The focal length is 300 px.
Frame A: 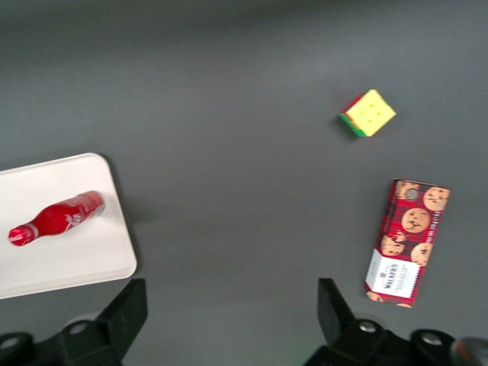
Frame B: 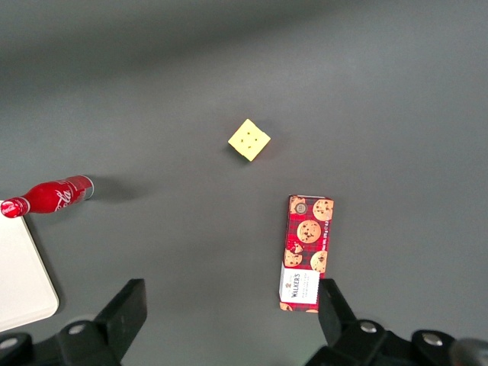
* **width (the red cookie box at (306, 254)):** 8.6 centimeters
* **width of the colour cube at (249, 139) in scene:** 5.8 centimeters
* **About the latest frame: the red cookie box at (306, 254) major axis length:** 23.9 centimeters
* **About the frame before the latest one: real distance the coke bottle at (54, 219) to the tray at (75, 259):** 18.7 centimeters
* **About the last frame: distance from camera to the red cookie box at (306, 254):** 59.6 centimeters
